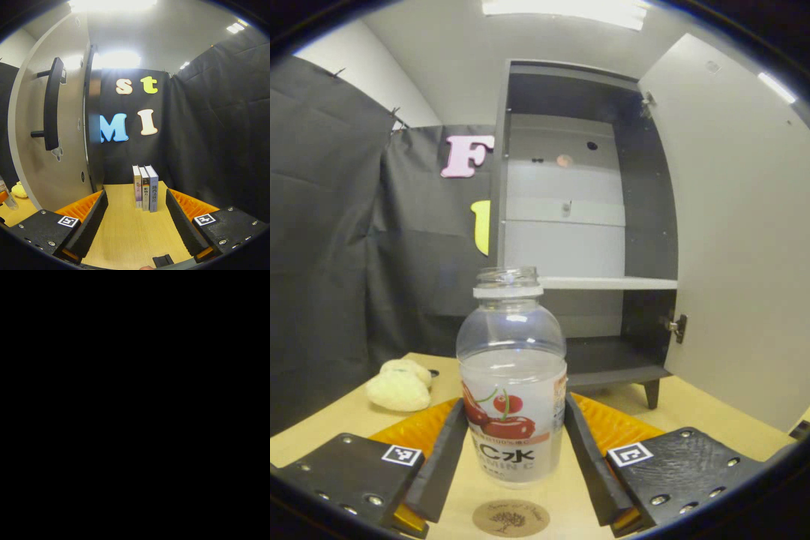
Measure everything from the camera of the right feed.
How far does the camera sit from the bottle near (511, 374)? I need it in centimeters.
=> Roughly 9.9 centimeters.
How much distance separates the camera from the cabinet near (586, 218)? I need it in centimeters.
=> 70.9 centimeters from the camera.
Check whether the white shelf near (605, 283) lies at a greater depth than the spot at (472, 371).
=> yes
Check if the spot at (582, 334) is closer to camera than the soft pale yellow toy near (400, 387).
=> no
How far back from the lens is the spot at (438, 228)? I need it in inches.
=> 41.1 inches from the camera.
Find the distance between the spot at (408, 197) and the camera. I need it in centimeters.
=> About 102.3 centimeters from the camera.
